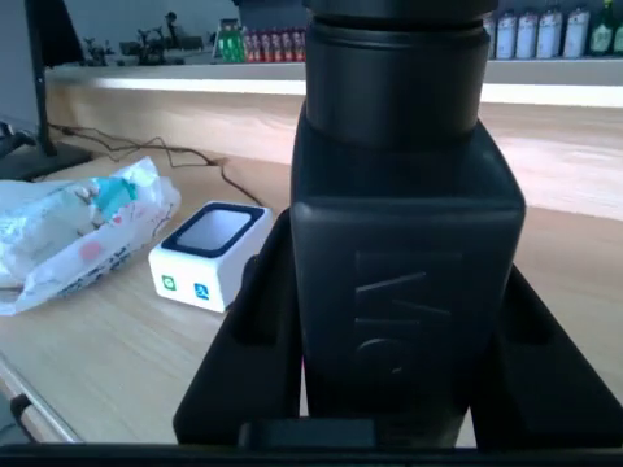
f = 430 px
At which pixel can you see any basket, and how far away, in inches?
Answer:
No basket visible.
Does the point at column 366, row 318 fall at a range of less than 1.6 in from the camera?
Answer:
No.
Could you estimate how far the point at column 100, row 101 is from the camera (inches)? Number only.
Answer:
44.6
